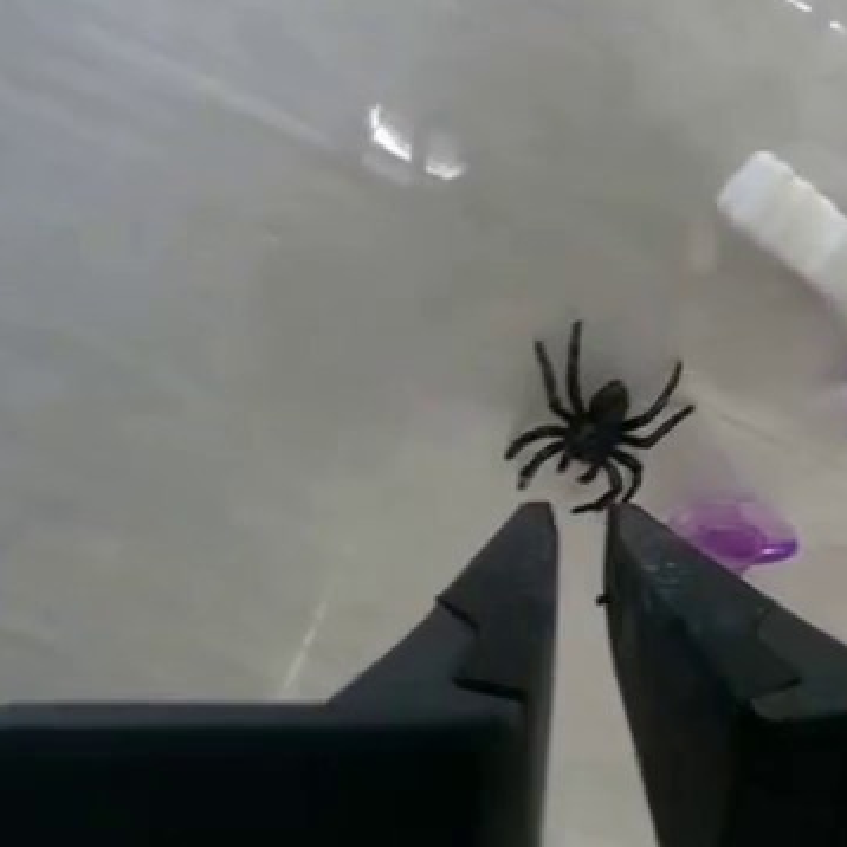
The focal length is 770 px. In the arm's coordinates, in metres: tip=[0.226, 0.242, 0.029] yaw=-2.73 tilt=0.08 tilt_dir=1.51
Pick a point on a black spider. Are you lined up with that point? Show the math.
Black spider: at (597, 438)
Where the gripper would land: (589, 448)
Error right in the image ≈ 0.002 m
Error up in the image ≈ 0.002 m
Image right, in the arm's axes = (cos(yaw), sin(yaw)) = (cos(-2.73), sin(-2.73)) = (-0.916, -0.400)
Image up, in the arm's axes = (-sin(yaw), cos(yaw)) = (0.400, -0.916)
Move = error right * image right + error up * image up = 0.002 * (-0.916, -0.400) + 0.002 * (0.400, -0.916) = (-0.001, -0.003) m
Goal = tip + move = (0.226, 0.242) + (-0.001, -0.003) = (0.225, 0.239) m
Length of the move = sqrt((-0.001)^2 + (-0.003)^2) = 0.003 m
Lined up (within 0.02 m)? 0.003 < 0.02, so yes
